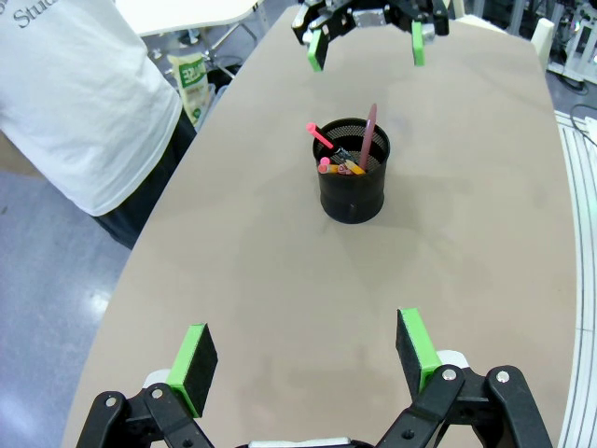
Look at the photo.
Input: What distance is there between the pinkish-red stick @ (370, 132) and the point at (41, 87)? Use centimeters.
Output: 46.0
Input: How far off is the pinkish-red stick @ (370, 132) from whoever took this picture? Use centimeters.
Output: 32.4
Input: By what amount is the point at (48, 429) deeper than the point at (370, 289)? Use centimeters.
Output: 82.0
